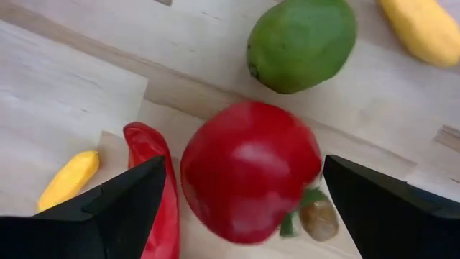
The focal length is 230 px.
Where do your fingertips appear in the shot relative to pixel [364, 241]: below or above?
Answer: above
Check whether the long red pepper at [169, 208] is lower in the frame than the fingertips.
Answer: yes
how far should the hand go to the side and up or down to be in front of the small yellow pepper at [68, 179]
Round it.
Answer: 11 centimetres left, 3 centimetres down
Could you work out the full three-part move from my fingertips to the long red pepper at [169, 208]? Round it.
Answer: 5 centimetres left, 4 centimetres down, 1 centimetre forward
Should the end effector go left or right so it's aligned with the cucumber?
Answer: right
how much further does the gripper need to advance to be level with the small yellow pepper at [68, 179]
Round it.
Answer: 3 centimetres
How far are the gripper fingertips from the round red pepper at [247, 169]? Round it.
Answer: 2 centimetres
